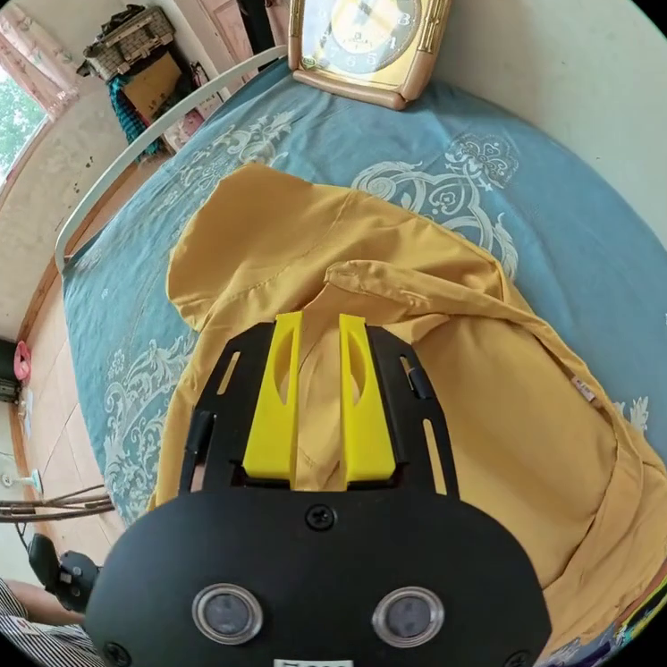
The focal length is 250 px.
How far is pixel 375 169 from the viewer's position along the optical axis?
354mm

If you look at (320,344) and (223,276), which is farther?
(223,276)

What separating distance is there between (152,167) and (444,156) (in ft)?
8.67

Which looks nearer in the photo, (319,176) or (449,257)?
(449,257)

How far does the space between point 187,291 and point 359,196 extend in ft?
0.97

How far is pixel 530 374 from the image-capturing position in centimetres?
23.0

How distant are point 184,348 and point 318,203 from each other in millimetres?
300

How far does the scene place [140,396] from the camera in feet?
1.13

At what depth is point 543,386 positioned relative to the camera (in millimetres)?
221

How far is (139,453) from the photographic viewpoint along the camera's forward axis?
1.043ft

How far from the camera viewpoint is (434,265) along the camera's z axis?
0.913 feet

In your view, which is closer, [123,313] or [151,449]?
[151,449]

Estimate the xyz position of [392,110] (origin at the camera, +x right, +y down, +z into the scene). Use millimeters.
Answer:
(127, -450, 380)

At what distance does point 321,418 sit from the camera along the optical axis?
272 mm

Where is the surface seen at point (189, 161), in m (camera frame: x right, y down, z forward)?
(-0.368, -0.440, 0.485)

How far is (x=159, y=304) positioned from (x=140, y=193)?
0.42 metres

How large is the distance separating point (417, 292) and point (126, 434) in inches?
20.23

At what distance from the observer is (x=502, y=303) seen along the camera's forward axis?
23.7 cm

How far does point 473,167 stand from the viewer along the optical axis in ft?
1.03

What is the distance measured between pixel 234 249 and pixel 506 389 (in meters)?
0.40

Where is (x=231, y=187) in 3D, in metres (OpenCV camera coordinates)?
(-0.153, -0.220, 0.320)

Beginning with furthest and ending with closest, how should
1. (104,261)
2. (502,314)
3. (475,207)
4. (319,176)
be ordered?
(104,261), (319,176), (475,207), (502,314)

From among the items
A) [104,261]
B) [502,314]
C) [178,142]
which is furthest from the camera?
[178,142]
